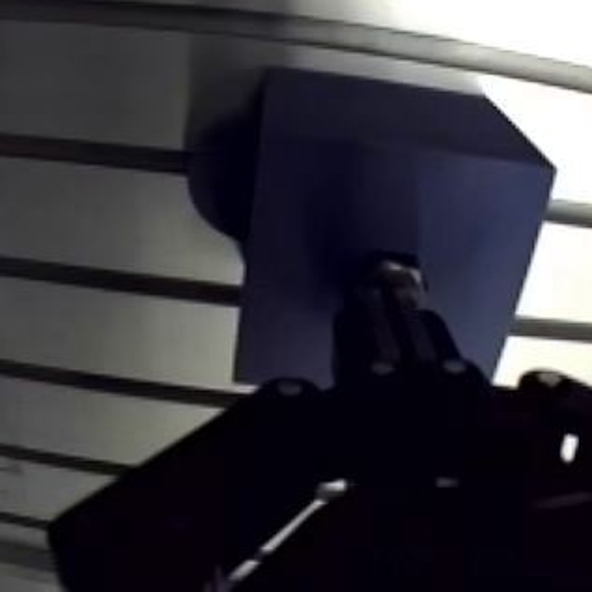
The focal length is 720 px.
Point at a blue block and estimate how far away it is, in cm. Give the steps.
Pixel: (404, 170)
Edge pixels: (250, 224), (528, 256)
Size in the image = √((528 − 250)² + (256 − 224)²) = 280 px
Real size ≈ 7.2 cm
Distance = focal length × real size ÷ size in the image = 720 × 7.2 ÷ 280 = 18.5 cm
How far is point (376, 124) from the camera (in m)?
0.179
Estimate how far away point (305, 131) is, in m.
0.167
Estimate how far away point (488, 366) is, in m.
0.192
